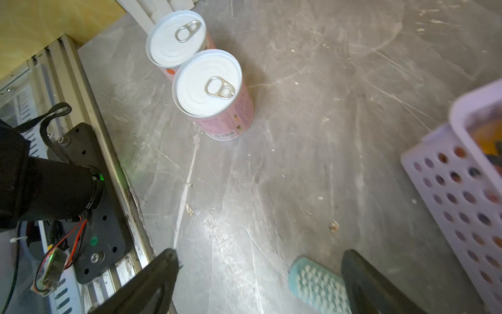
On the wrist cam picture, the basket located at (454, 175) is away from where the fingers aim, vertically, by 0.021 m up.
With respect to the fingers, the basket is located on the right.
Aligning the TCP with the teal brush requires a shift to the right.
For the fingers to line up with the pink-labelled can located at (211, 97), the hand should shift 0.046 m to the left.
